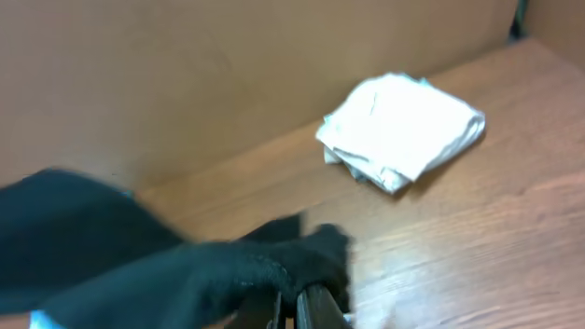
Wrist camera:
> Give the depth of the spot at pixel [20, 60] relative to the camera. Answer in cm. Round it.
Roughly 56 centimetres
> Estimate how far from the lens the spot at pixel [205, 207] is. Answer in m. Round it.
Roughly 0.81 metres
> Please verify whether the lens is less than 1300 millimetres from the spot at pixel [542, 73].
Yes
